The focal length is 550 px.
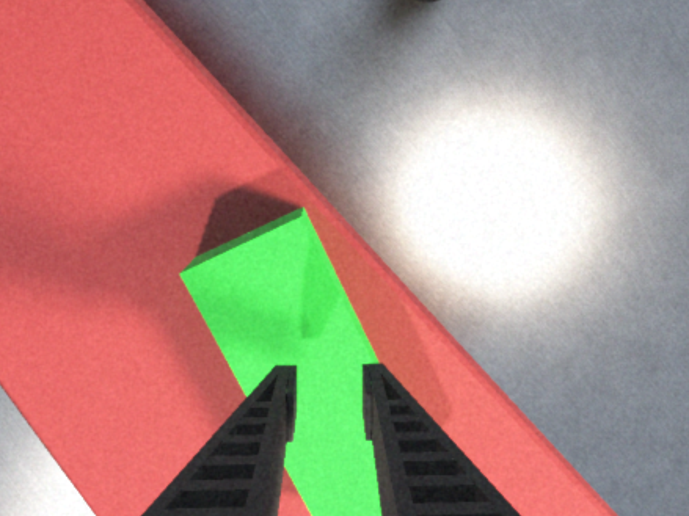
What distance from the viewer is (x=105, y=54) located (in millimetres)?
157

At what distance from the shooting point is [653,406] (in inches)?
35.96

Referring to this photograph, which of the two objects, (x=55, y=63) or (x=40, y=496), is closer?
(x=55, y=63)

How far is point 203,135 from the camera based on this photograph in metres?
0.164

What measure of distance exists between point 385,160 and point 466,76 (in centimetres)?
16.8

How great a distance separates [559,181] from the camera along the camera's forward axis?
0.817 m

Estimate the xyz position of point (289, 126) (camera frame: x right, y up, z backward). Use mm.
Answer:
(-79, 190, -780)

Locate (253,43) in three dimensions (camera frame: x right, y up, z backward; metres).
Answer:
(-0.127, 0.301, -0.751)

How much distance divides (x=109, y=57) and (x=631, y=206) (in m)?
0.845

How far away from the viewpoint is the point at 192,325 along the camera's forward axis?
17.8 centimetres

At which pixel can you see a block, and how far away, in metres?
(311, 330), 0.159 metres

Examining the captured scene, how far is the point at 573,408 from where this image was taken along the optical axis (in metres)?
0.907

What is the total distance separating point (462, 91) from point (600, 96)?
0.207 metres

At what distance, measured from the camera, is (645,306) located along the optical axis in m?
0.871

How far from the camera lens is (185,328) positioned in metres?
0.178

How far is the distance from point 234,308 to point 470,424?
0.303 ft
